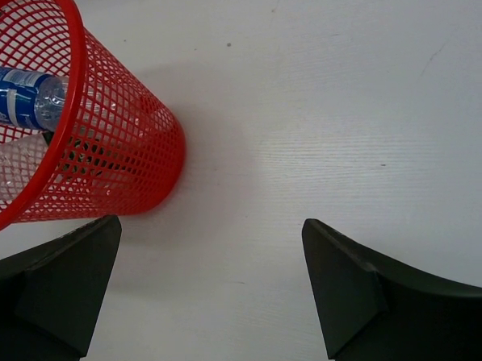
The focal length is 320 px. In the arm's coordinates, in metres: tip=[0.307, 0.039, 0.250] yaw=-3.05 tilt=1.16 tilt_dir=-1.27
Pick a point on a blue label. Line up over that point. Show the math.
Blue label: pixel (3, 97)
Spot straight below the gripper: (309, 248)
Gap right in the image ≈ -0.270 m
Gap up in the image ≈ 0.152 m
Image right, in the arm's axes = (cos(yaw), sin(yaw)) = (cos(-3.05), sin(-3.05)) = (-0.996, -0.091)
Image up, in the arm's axes = (-sin(yaw), cos(yaw)) = (0.091, -0.996)
Move = gap right × image right + gap up × image up = -0.270 × (-0.996, -0.091) + 0.152 × (0.091, -0.996) = (0.283, -0.127) m
Target = tip + move = (0.307, 0.039) + (0.283, -0.127) = (0.590, -0.088) m
Distance to move = √(0.283² + (-0.127)²) = 0.310 m
Lined up before the move (within 0.02 m)? 0.310 ≥ 0.02, so no
